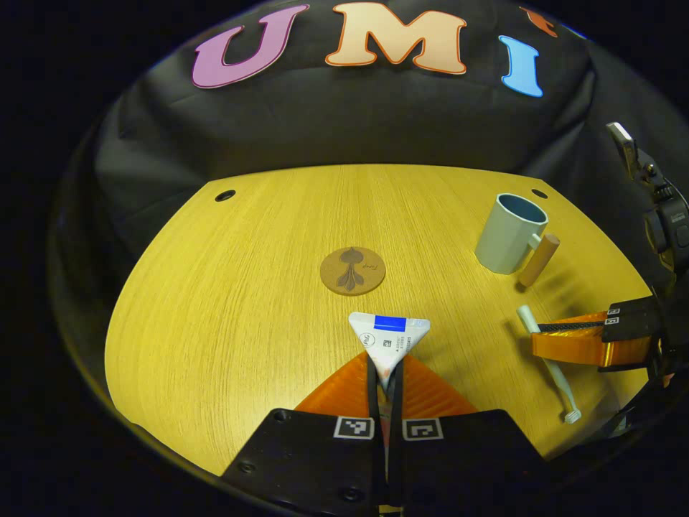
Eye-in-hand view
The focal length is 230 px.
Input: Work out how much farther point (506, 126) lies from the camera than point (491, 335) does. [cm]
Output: 24.5
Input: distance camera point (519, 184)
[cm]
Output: 47.1
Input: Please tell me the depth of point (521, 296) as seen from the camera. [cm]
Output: 22.4
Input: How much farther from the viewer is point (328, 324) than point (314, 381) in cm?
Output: 4.7
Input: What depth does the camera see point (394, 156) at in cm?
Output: 56.4
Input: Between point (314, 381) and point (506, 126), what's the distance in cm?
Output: 79.8
